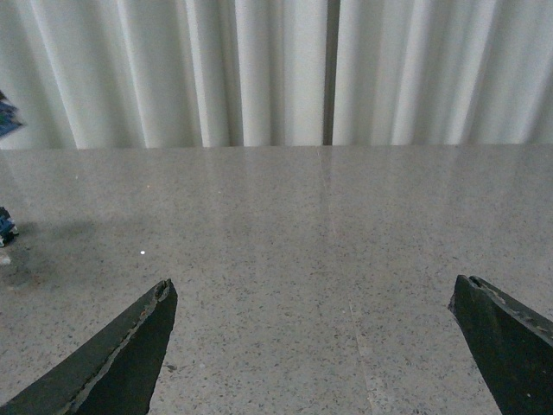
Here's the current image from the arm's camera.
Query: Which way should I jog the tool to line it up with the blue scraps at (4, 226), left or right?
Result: left
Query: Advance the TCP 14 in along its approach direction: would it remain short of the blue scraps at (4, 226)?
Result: No
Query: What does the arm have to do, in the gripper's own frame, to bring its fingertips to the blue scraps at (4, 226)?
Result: Left 12.9 in, down 5.7 in, forward 10.2 in
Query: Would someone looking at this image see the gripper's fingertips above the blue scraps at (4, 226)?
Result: No
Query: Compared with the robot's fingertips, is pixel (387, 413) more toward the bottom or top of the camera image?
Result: Bottom
